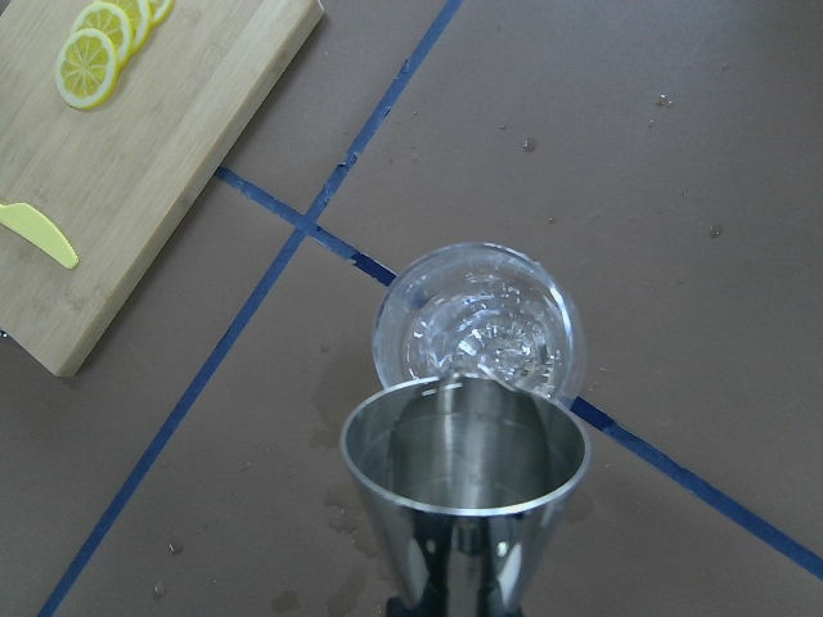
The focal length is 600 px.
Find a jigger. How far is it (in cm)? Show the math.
Pixel: (470, 514)
Endpoints: (361, 495), (569, 495)
Apparent size = 569 - 361 = 208 px
Actual size ~ 6.3 cm
Depth = focal length * actual size / apparent size = 600 * 6.3 / 208 = 18.2 cm
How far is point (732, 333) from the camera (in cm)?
35.3
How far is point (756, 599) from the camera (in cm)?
33.0
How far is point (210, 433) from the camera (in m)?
0.412
